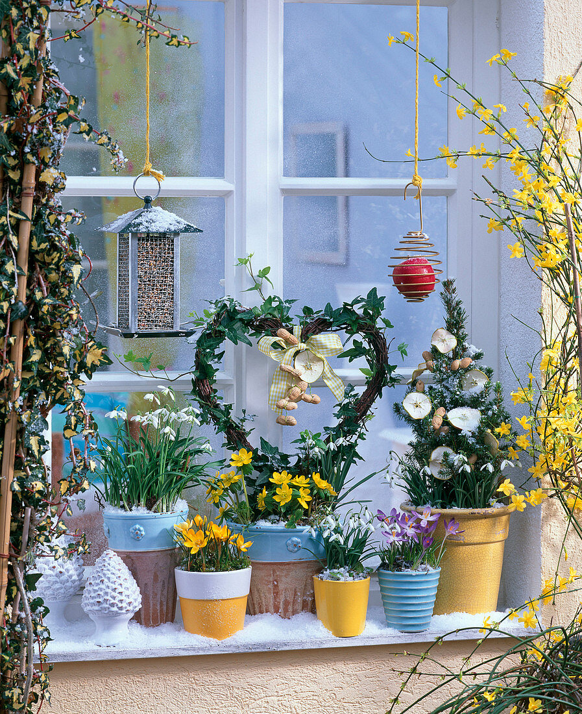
[INFO] the heart-shaped wreath real width: 0.34 meters
[INFO] the yellow glazed pot at column 470, row 559 real width: 0.18 meters
[INFO] the orange and white pot at column 213, row 601 real width: 0.10 meters
